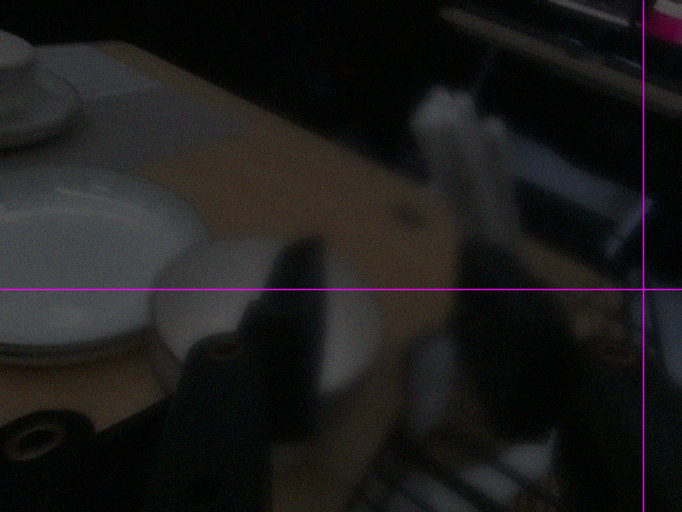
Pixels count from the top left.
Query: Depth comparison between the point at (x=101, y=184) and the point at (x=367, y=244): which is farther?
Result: the point at (x=367, y=244)
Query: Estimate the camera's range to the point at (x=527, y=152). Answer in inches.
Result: Close to 71.2 inches.
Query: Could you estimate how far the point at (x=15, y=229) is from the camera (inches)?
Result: Its depth is about 12.8 inches.
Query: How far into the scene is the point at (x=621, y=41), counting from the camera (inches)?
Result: About 68.3 inches from the camera.
